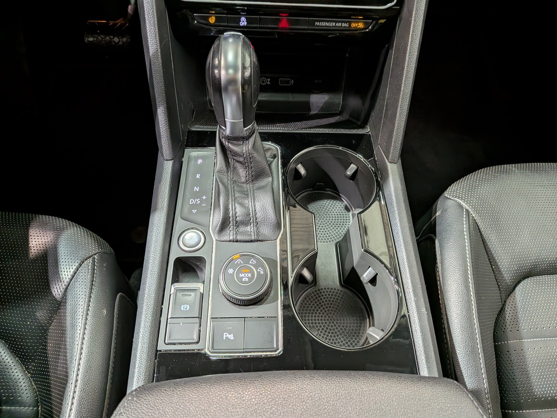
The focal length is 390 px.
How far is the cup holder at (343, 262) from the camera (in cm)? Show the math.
Edges: (318, 146), (358, 348)
Real size ~ 22.0 cm
Size in pixels = sqrt((358 - 318)**2 + (348 - 146)**2) = 206 px
Depth = focal length * real size / size in pixels = 390 * 22.0 / 206 = 41.7 cm
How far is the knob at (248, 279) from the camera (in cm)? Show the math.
Edges: (218, 279), (271, 279)
Real size ~ 4.7 cm
Size in pixels = 271 - 218 = 53 px
Depth = focal length * real size / size in pixels = 390 * 4.7 / 53 = 34.6 cm
